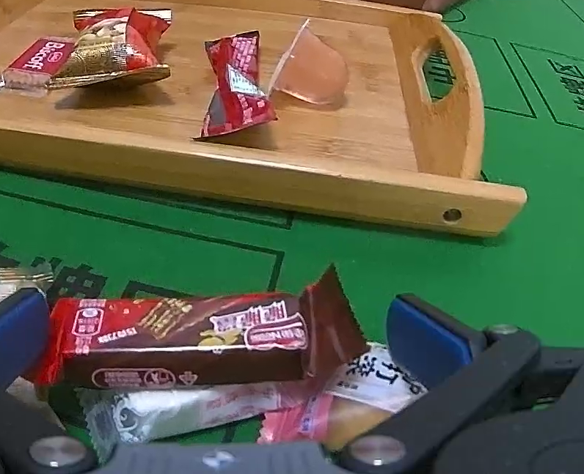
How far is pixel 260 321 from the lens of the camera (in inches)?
5.86

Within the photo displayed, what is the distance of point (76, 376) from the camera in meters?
0.135

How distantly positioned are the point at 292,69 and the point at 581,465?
0.248 metres

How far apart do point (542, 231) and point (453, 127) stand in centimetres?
7.0

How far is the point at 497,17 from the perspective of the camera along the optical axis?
1.717 feet

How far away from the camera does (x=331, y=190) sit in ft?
0.742

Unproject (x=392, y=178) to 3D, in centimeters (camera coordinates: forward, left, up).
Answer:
(22.2, -4.2, 2.3)

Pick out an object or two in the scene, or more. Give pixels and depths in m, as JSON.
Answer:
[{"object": "wooden tray", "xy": [109, 173], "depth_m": 0.232}]

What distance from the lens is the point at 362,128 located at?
0.934 feet

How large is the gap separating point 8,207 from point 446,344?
198mm

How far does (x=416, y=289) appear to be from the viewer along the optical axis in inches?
8.51

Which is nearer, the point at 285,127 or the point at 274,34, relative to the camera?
the point at 285,127

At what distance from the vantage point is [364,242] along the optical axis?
0.767 ft

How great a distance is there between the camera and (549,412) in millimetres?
66

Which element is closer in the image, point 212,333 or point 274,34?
point 212,333

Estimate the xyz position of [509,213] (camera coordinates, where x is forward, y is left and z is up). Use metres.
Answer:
(0.225, -0.095, 0.008)

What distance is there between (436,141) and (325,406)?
0.161 metres
